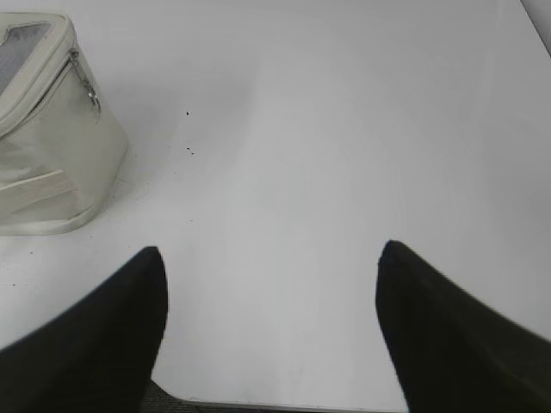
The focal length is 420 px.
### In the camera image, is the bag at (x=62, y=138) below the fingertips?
no

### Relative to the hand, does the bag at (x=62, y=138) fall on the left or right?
left

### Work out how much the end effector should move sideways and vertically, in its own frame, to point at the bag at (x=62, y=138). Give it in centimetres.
left by 17.2 centimetres, then down by 3.4 centimetres

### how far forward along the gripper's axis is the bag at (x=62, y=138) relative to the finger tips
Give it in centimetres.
~24.8 centimetres

